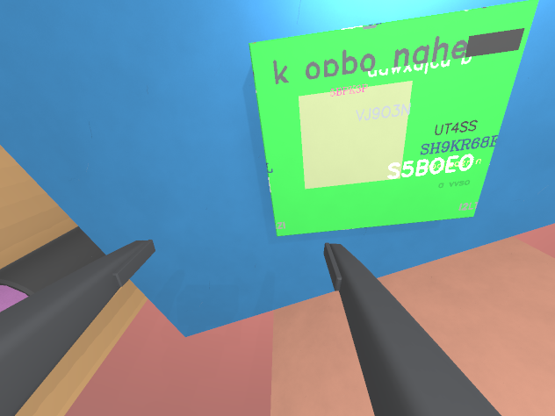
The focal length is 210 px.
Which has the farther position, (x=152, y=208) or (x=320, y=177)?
(x=152, y=208)

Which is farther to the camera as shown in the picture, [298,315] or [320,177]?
[298,315]

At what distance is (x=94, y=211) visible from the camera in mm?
228

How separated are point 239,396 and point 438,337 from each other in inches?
77.96

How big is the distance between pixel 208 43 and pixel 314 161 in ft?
0.419

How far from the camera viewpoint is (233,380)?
166.0 centimetres

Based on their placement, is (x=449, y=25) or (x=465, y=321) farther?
(x=465, y=321)

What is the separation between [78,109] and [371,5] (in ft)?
0.852

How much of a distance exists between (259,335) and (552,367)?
137.8cm

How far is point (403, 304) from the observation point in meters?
0.551

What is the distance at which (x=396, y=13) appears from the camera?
15.6cm

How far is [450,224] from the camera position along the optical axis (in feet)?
0.756

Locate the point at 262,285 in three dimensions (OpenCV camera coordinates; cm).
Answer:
(-2.0, 10.3, 27.1)

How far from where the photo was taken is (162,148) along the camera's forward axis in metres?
0.200

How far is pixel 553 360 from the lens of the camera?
363 millimetres

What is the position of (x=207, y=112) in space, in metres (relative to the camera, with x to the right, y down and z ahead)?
(-0.063, -0.086, 0.186)

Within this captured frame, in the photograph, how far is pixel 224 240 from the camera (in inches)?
9.54
